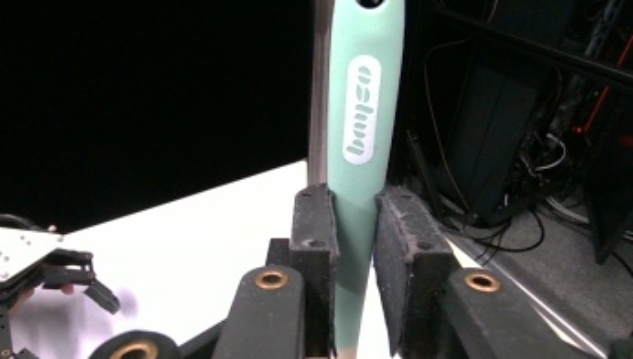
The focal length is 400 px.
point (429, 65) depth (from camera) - 1.46 m.
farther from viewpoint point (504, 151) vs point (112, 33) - Point (504, 151).
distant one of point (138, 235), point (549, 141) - Point (549, 141).
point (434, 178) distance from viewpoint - 1.65 m.
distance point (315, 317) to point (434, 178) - 1.65 m.
